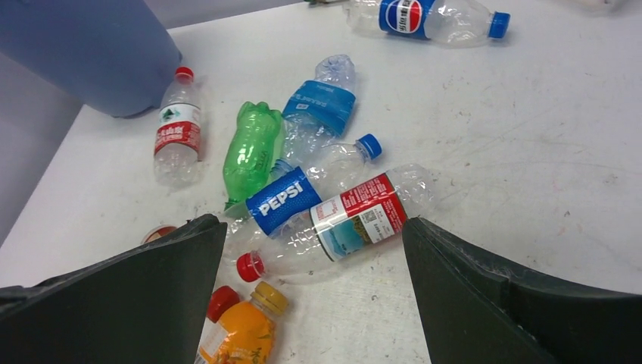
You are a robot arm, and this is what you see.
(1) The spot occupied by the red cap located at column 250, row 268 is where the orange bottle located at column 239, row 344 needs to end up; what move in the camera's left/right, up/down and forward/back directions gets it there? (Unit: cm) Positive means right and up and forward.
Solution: +0, +6, +5
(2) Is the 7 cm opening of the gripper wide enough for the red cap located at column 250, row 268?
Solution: yes
